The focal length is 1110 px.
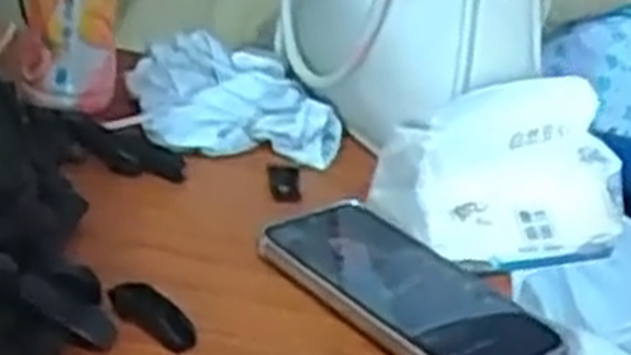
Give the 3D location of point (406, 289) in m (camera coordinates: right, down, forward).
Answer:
(0.049, 0.060, 0.598)

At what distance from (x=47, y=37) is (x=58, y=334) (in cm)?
25.2

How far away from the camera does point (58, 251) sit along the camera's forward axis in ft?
1.94

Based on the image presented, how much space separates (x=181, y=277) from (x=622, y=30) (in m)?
1.12

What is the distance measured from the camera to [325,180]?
0.71m

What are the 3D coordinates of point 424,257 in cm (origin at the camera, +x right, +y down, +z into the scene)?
(6.1, 4.5, 62.8)

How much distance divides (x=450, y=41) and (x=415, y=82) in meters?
0.04

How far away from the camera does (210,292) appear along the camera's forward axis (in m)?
0.59

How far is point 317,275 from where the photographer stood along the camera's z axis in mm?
599

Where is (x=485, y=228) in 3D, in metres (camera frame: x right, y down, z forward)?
(0.099, 0.030, 0.649)

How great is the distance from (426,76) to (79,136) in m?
0.23

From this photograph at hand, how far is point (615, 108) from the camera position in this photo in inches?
60.80

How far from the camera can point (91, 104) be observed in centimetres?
74.8

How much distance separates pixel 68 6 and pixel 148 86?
77 mm

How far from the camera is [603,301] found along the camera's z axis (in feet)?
3.33

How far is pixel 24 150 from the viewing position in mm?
657

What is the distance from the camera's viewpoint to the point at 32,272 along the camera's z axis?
1.781ft
